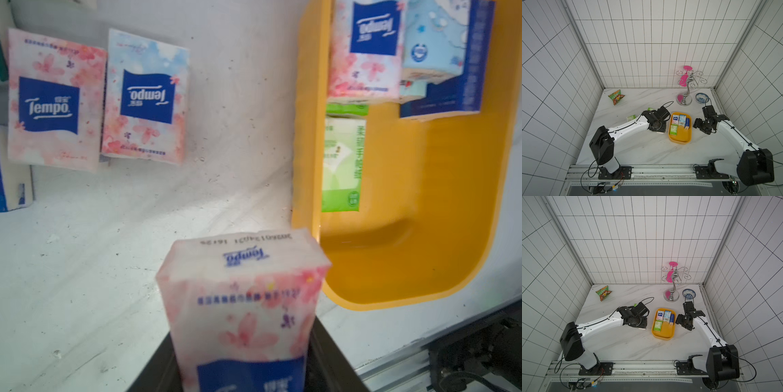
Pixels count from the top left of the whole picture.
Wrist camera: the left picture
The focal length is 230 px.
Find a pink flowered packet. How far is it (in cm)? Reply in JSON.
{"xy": [242, 312], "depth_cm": 6.0}
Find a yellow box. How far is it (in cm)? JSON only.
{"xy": [434, 230], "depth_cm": 21.3}
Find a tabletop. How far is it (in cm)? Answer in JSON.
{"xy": [77, 283], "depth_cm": 18.4}
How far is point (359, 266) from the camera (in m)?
0.207
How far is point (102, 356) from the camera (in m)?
0.198
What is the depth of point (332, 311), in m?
0.240
